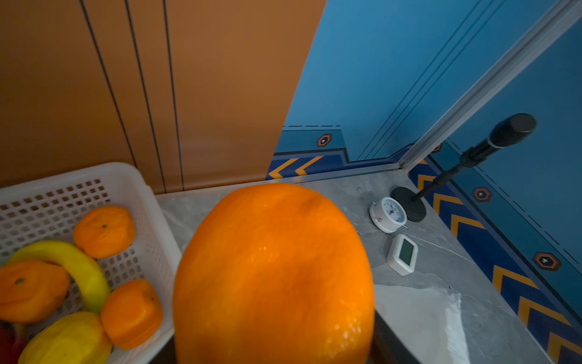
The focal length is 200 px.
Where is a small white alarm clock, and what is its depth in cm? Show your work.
Position in the image: (388, 214)
Endpoints: (374, 224), (400, 204)
Size in the image = sqrt((400 - 374)**2 + (224 - 204)**2) = 33 px
Actual size ~ 9.4 cm
Depth = focal length * actual size / size in the image = 200 * 9.4 / 33 = 57.0 cm
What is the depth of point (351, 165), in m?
0.696
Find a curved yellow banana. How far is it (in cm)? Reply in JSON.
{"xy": [84, 266], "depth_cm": 29.0}
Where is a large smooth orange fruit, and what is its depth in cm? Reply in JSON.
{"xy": [273, 274], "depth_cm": 6.3}
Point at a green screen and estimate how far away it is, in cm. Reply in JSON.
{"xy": [404, 253], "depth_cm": 49.3}
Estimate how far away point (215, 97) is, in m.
0.330
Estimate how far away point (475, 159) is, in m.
0.484
